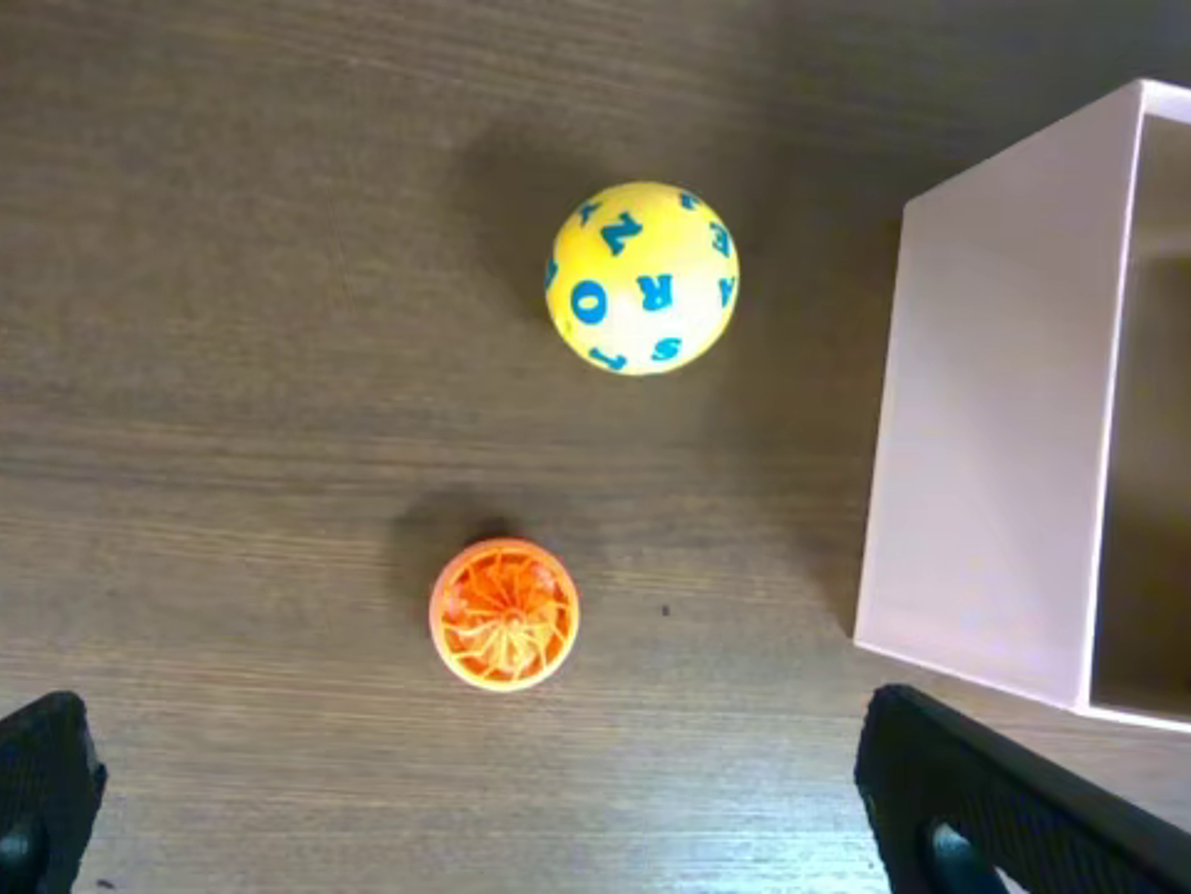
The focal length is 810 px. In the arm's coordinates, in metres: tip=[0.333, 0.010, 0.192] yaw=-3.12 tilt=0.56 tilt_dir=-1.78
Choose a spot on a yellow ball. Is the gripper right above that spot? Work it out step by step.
Yellow ball: at (641, 274)
Going straight down, the gripper lands at: (406, 587)
Offset right in the image ≈ 0.069 m
Offset up in the image ≈ 0.103 m
Image right, in the arm's axes = (cos(yaw), sin(yaw)) = (cos(-3.12), sin(-3.12)) = (-1.000, -0.022)
Image up, in the arm's axes = (-sin(yaw), cos(yaw)) = (0.022, -1.000)
Move = offset right × image right + offset up × image up = 0.069 × (-1.000, -0.022) + 0.103 × (0.022, -1.000) = (-0.067, -0.105) m
New position = tip + move = (0.333, 0.010) + (-0.067, -0.105) = (0.266, -0.095) m
Distance to move = √((-0.067)² + (-0.105)²) = 0.125 m
Lined up (within 0.02 m)? 0.125 ≥ 0.02, so no
